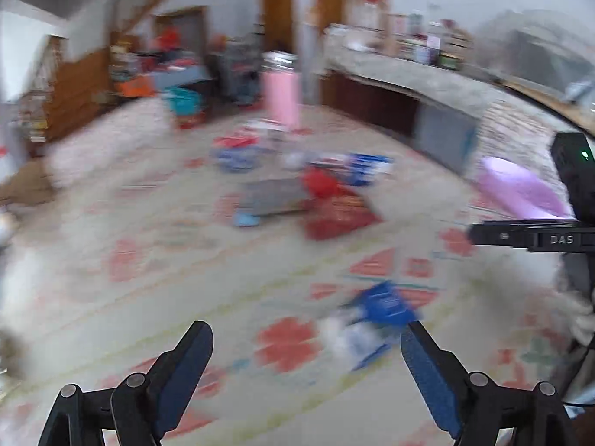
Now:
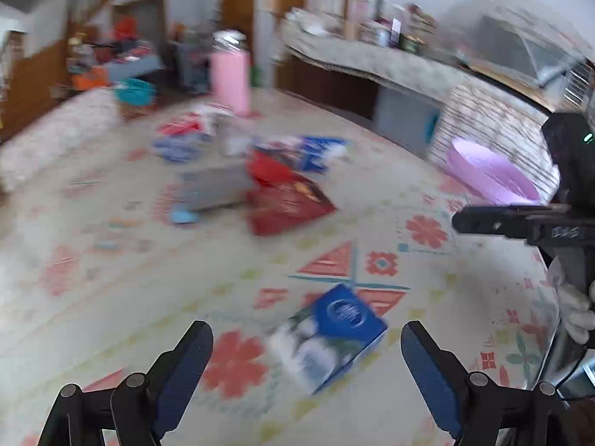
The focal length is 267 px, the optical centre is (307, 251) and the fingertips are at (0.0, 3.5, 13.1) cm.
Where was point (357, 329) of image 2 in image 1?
[395, 317]
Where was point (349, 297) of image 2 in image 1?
[389, 293]
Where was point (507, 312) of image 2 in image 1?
[526, 317]
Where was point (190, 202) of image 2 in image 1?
[252, 208]
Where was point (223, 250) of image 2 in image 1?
[282, 251]
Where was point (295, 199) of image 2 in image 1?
[345, 210]
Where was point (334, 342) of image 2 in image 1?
[375, 327]
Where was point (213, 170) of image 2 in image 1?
[273, 181]
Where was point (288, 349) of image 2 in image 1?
[336, 332]
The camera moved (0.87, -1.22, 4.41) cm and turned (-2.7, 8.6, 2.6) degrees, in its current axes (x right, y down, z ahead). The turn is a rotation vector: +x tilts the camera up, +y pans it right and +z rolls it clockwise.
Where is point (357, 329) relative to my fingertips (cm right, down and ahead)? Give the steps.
Same point in image 1: (395, 317)
Lens distortion: small
Corrected for the turn = (395, 317) rotated by (2.7, -8.6, -2.6) degrees = (354, 299)
Disparity in y = 299 - 329 = -30 px
Pixels from centre = 299 - 251 = 48 px
Depth = (focal length * move down - pixels from centre * move ahead) / disparity = (267 * (-1.22) - 48 * 4.41) / (-30) = (-325.74 - 211.68) / (-30) = -537.42 / (-30) = 17.9 cm
Right of the camera ≈ 3.5 cm
Down from the camera ≈ 5.5 cm
From the fingertips = (right, down, depth) - fingertips = (3.5, 5.5, 17.9) - (0.0, 3.5, 13.1) = (3.5, 2.0, 4.8) cm
Is that point where the fingertips would close? no
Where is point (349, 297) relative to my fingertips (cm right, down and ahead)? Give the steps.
Same point in image 1: (389, 293)
Lens distortion: small
Corrected for the turn = (389, 293) rotated by (2.7, -8.6, -2.6) degrees = (348, 276)
Disparity in y = 276 - 297 = -21 px
Pixels from centre = 276 - 251 = 25 px
Depth = (focal length * move down - pixels from centre * move ahead) / disparity = (267 * (-1.22) - 25 * 4.41) / (-21) = (-325.74 - 110.25) / (-21) = -435.99 / (-21) = 20.8 cm
Right of the camera = (x - centre x) * depth / focal length = (349 - 307) * 20.8 / 267 = 3.3 cm
Down from the camera = (y - centre y) * depth / focal length = (297 - 251) * 20.8 / 267 = 3.6 cm
From the fingertips = (right, down, depth) - fingertips = (3.3, 3.6, 20.8) - (0.0, 3.5, 13.1) = (3.3, 0.1, 7.7) cm
Is that point where the fingertips would close? no
